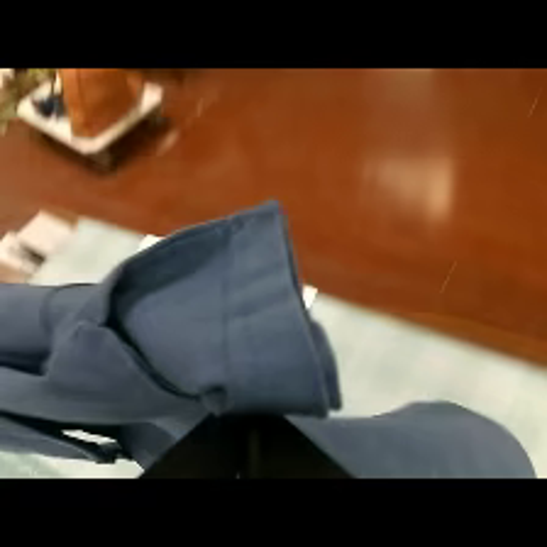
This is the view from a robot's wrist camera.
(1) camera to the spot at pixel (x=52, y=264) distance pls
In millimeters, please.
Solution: 984 millimeters
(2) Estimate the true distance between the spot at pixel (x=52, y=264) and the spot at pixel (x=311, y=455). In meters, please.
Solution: 0.914 meters
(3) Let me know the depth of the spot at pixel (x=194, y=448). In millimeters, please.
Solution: 147 millimeters
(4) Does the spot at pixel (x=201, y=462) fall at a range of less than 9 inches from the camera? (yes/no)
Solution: yes
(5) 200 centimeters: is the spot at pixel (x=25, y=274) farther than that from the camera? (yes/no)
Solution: no
